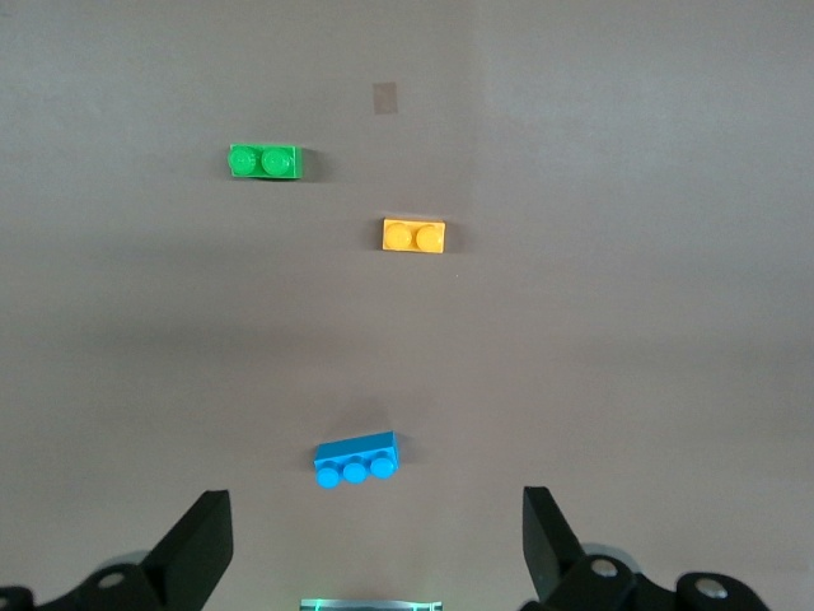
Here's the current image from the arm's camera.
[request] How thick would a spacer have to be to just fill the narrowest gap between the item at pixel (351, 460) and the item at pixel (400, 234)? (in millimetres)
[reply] 220
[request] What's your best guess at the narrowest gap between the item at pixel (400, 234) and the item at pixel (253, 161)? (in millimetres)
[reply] 93
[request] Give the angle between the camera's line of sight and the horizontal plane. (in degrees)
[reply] 76
